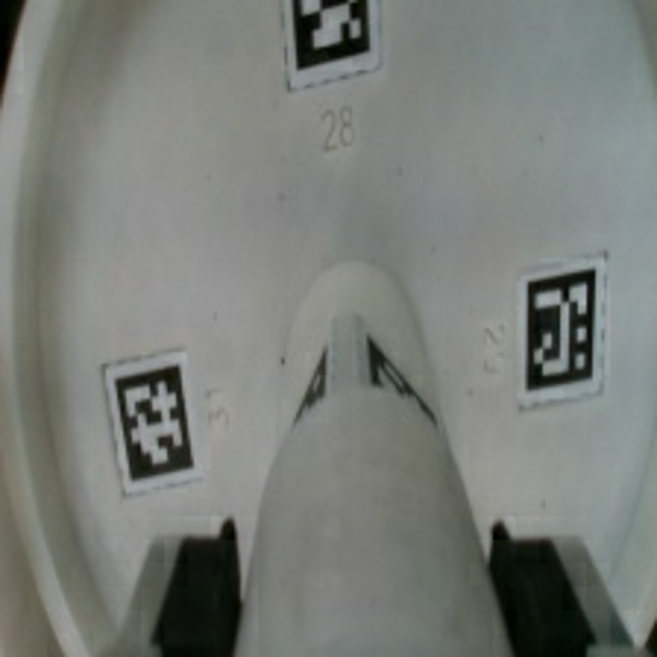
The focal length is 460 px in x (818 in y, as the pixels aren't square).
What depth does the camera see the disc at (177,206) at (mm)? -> 133
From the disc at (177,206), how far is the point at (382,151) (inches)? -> 2.3
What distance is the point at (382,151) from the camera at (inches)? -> 5.1
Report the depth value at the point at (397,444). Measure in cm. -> 7.2
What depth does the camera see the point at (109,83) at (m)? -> 0.127
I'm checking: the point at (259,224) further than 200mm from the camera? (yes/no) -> no
